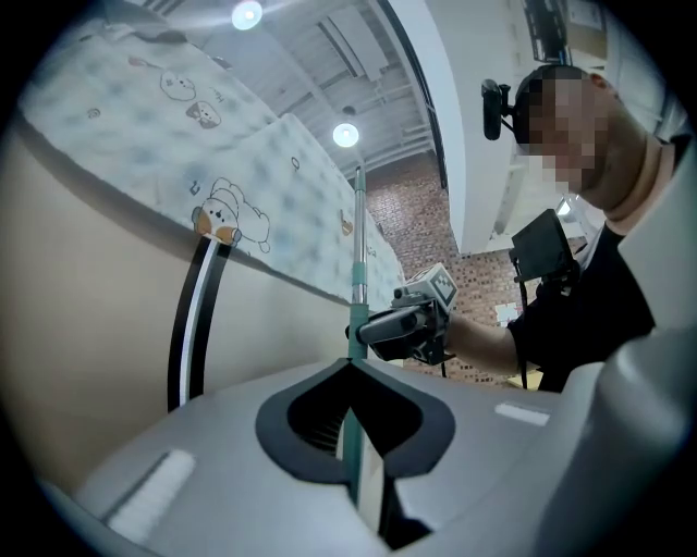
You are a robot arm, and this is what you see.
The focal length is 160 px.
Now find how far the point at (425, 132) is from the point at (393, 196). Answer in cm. Roughly 193.6 centimeters in a straight line.
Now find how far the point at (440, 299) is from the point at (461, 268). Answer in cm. Roughly 238.5 centimeters in a straight line.
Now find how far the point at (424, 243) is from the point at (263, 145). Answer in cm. Roughly 268.4 centimeters in a straight line.
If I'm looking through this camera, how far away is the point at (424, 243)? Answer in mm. That's 2498 millimeters.
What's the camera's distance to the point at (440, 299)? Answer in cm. That's 24.7 centimeters.
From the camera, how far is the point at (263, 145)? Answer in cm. It's 22.0 centimeters away.
